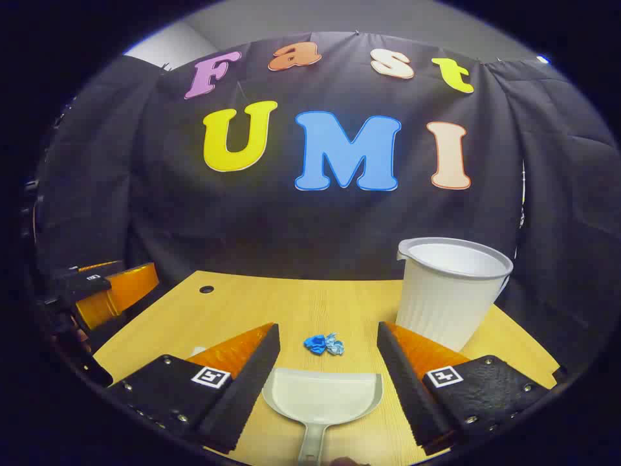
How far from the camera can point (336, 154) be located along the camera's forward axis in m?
0.60

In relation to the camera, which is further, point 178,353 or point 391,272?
point 391,272

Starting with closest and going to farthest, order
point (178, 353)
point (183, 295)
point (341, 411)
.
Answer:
1. point (341, 411)
2. point (178, 353)
3. point (183, 295)

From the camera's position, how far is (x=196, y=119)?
59.4 cm

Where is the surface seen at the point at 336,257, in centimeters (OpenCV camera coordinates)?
(8.8, 9.2, 70.3)

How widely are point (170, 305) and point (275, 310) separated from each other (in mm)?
325

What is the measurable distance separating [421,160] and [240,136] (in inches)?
22.74

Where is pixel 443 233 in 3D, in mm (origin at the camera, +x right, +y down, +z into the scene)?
(458, -10, 637)

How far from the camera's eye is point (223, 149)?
2.042 feet

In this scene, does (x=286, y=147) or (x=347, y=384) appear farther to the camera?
(x=286, y=147)

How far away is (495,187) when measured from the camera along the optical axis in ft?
1.82

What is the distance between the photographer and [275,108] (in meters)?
0.57

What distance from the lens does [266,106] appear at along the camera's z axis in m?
0.57

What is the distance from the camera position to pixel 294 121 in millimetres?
576

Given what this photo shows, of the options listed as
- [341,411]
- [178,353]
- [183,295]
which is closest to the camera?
[341,411]

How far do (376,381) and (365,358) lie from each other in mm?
68

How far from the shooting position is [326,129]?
576mm

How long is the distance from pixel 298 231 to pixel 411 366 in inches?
24.44

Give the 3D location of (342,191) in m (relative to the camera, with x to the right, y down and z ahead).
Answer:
(0.096, -0.144, 0.634)

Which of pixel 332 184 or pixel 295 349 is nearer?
pixel 295 349

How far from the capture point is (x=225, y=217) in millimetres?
696

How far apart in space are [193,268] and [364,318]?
2.283 feet

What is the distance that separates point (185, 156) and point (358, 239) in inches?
27.65
